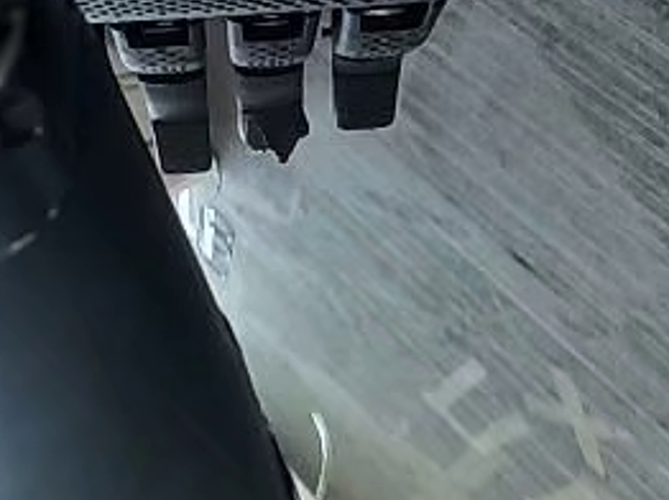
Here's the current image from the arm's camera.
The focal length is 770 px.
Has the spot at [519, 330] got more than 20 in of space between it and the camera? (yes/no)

yes

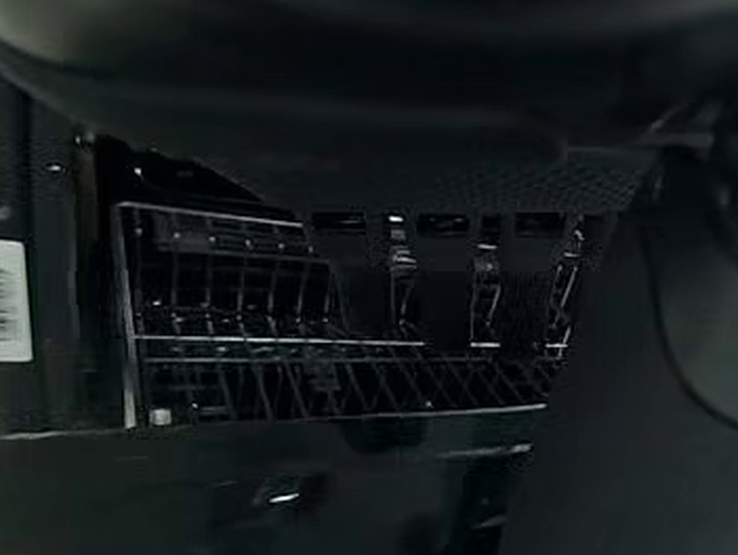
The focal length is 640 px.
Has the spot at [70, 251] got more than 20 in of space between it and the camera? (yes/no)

no

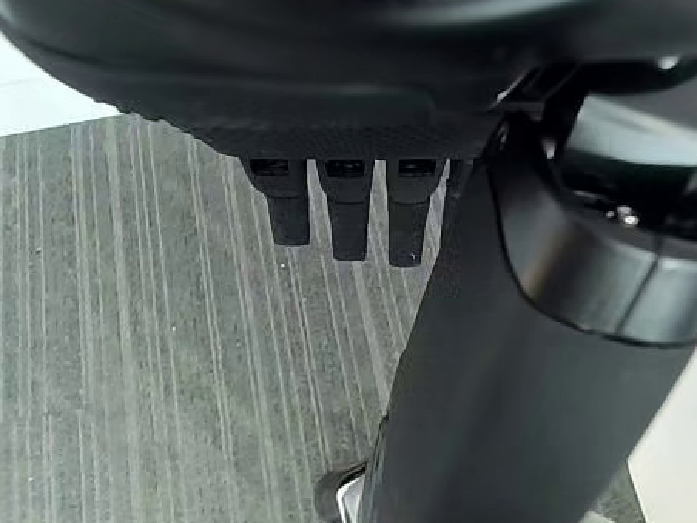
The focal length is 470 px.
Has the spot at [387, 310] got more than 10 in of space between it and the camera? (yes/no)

yes

